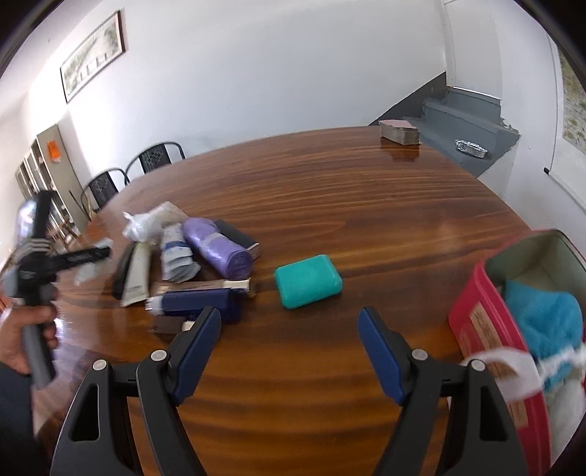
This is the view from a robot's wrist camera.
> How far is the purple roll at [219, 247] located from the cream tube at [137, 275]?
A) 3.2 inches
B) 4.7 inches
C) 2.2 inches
B
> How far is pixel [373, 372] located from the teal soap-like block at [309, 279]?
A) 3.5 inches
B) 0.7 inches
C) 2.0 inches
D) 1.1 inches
A
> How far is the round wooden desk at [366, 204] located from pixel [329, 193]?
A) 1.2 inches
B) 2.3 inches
B
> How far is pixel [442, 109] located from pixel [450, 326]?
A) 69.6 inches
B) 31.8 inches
A
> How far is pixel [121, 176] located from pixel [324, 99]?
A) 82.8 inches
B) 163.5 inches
A
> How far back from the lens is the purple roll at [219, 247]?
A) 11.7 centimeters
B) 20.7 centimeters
B
